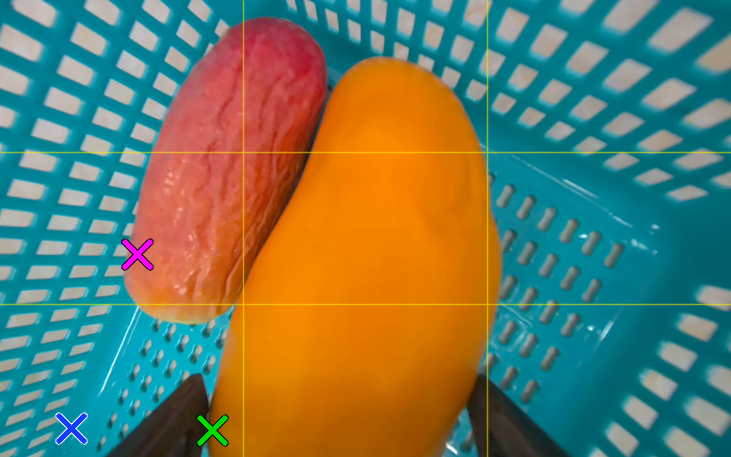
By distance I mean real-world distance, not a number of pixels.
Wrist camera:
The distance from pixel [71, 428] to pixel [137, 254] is 0.137 m.
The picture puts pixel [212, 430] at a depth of 0.079 m.
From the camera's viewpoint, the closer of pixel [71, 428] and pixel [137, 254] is pixel [137, 254].
